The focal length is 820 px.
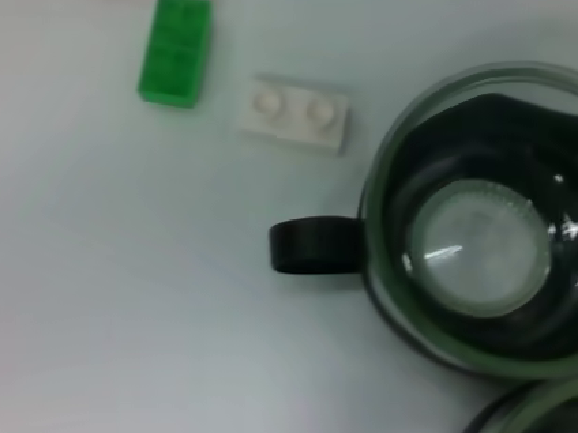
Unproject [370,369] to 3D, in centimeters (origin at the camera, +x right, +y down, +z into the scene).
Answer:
(2.3, 4.3, 23.4)

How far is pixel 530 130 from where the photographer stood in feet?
0.741

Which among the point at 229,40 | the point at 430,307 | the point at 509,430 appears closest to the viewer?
the point at 509,430

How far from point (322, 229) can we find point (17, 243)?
94mm

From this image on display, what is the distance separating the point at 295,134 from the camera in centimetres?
24.3

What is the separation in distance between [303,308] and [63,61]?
0.348ft

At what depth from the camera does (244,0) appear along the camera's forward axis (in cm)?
25.9

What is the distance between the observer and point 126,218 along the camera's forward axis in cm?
24.4

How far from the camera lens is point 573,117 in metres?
0.216

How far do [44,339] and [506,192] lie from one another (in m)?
0.140

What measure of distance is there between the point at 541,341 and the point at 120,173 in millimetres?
128

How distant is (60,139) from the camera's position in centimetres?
24.9

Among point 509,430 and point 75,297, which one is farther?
point 75,297

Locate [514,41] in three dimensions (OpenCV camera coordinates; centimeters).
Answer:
(7.0, -5.4, 25.6)

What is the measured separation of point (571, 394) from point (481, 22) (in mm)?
118

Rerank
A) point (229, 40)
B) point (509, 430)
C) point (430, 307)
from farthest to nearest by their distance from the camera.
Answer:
point (229, 40)
point (430, 307)
point (509, 430)

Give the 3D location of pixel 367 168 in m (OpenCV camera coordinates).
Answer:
(0.024, -0.015, 0.247)

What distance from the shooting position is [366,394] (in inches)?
9.14

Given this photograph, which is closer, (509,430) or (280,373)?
(509,430)

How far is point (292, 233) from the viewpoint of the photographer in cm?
21.2

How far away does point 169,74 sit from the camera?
245 mm
